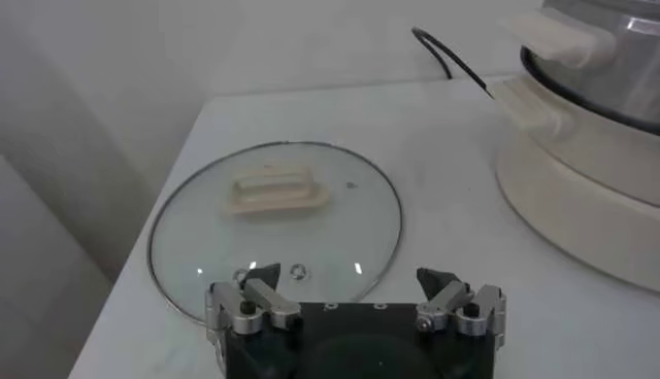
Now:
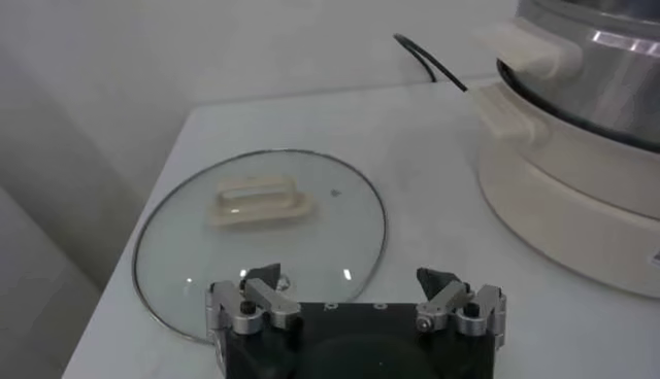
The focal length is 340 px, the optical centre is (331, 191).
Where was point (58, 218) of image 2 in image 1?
[72, 208]
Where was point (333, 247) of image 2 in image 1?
[349, 239]
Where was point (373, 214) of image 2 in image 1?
[389, 208]
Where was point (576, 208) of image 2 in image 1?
[602, 203]
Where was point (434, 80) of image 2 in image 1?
[450, 77]
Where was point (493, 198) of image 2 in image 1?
[512, 194]
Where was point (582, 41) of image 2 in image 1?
[615, 29]
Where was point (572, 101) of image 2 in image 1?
[602, 92]
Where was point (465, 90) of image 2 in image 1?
[484, 86]
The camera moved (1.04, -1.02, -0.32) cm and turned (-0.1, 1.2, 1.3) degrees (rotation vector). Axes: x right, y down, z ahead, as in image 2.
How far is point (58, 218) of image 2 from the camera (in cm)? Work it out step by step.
Same point in image 1: (72, 208)
Lens distortion: small
Without the rotation = (72, 208) rotated by (0.1, -1.2, -1.3) degrees = (61, 214)
Parallax in y = 214 - 218 = -4 px, too small to triangulate
Depth by eye ≈ 75.6 cm
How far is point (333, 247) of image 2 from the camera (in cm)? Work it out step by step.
Same point in image 1: (349, 239)
Lens distortion: small
Without the rotation = (349, 239) rotated by (0.1, -1.2, -1.3) degrees = (343, 238)
Parallax in x = 343 - 333 = 10 px
Pixels from centre = 343 - 331 = 12 px
Depth = (focal length × move right - pixels from centre × move ahead) / parallax = (340 × 1.04 - 12 × (-0.32)) / 10 = (353.6 - (-3.84)) / 10 = 357.44 / 10 = 35.7 cm
